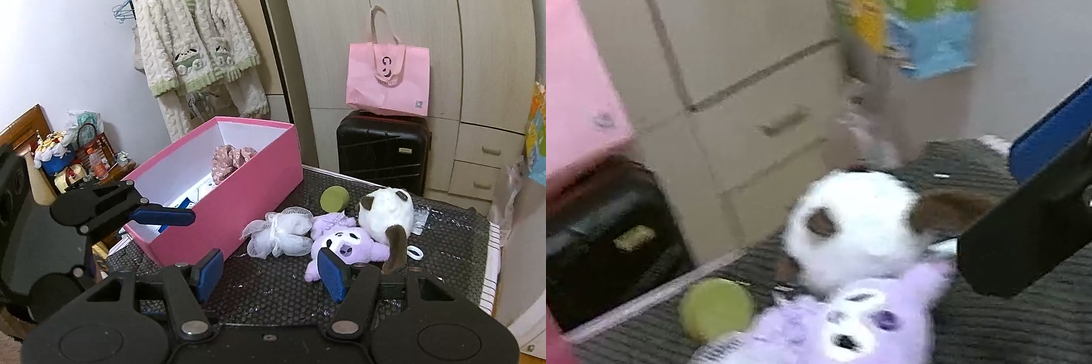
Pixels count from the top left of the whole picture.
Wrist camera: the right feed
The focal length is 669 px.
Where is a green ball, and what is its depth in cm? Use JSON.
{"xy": [714, 307], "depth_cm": 35.6}
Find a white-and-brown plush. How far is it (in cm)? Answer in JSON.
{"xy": [862, 222], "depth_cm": 34.0}
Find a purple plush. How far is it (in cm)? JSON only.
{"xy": [862, 352], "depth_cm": 30.0}
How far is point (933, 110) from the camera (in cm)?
117.3
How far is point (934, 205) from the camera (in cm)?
32.6
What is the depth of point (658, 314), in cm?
41.3
